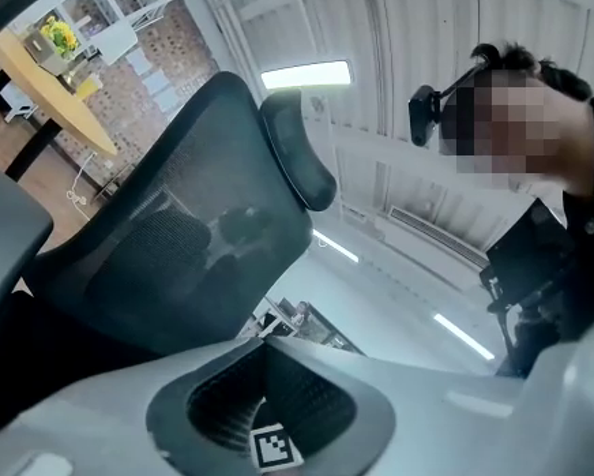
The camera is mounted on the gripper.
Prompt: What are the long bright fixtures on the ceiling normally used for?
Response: They are used to light up the room.

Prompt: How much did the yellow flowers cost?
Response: I can't tell from a photo.

Prompt: Compute the depth of the backrest at (183, 233) in camera coordinates. [millimeters] Roughly is fine.
Response: 317 mm.

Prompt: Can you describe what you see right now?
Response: I see a tilted view of a room with a dark mesh office chair, a person with a blurred face wearing a device on their head, a wooden table, yellow flowers and bright ceiling lights.

Prompt: If I'm looking through this camera, how far away is the spot at pixel (350, 239) in millimeters? Roughly is fine.
Response: Roughly 3692 mm from the viewpoint.

Prompt: Check whether the spot at pixel (249, 213) lies at a greater depth than the spot at pixel (379, 180).
Response: no

